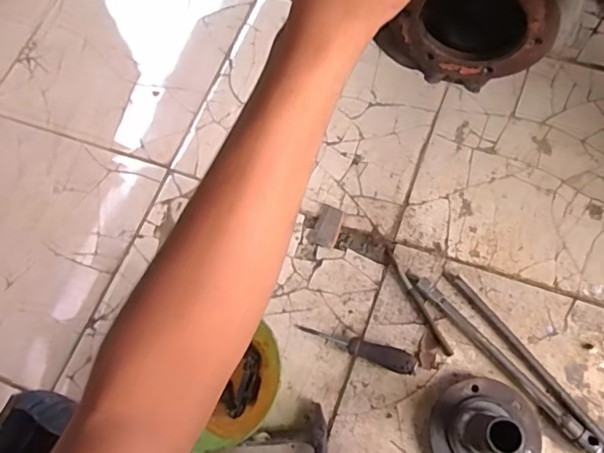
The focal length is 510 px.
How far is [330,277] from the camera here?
744 millimetres

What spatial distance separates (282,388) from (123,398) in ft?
1.464

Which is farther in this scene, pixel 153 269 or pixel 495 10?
pixel 495 10

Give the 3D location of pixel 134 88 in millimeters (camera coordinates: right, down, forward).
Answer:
(-286, -236, 879)

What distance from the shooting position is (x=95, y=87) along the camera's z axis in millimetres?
887

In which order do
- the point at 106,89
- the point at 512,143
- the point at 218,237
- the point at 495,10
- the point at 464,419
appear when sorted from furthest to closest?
the point at 106,89
the point at 512,143
the point at 464,419
the point at 495,10
the point at 218,237

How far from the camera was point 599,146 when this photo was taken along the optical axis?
2.459 feet

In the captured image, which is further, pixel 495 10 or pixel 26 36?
pixel 26 36

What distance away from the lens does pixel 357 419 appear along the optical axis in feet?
2.174

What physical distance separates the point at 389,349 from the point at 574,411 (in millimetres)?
240

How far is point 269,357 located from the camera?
2.304ft

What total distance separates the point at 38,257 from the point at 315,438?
1.689 ft

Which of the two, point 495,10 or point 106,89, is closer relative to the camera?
point 495,10

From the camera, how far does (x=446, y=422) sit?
24.89 inches

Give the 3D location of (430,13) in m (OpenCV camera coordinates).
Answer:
(0.123, -0.202, 0.475)

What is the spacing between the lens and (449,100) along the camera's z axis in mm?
805

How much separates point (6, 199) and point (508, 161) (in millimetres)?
801

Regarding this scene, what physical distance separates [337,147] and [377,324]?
28.9cm

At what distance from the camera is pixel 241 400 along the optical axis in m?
0.689

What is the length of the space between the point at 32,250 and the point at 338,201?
48.9cm

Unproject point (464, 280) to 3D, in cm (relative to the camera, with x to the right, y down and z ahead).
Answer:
(23.1, 7.6, 70.5)

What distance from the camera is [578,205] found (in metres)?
0.722

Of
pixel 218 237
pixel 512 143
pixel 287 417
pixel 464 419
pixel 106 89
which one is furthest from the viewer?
pixel 106 89
